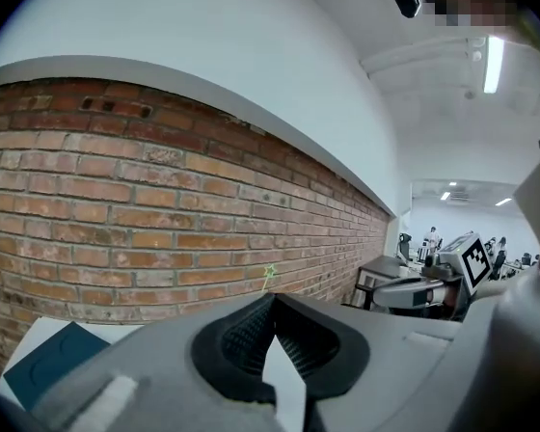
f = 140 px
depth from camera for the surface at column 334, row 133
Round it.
58 centimeters
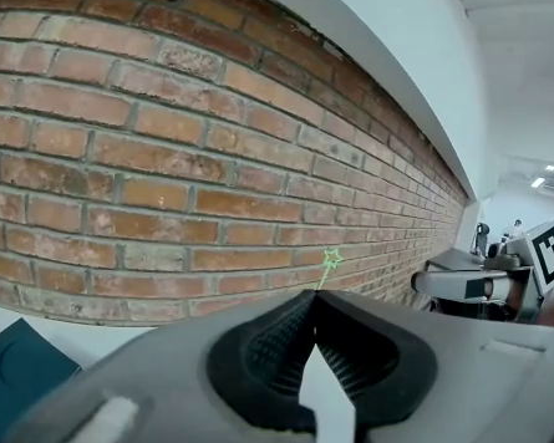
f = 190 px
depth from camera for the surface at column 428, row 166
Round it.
75 centimeters
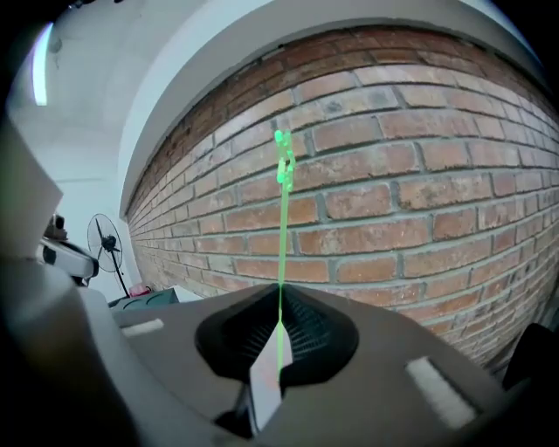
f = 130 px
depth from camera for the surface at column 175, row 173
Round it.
42 centimeters
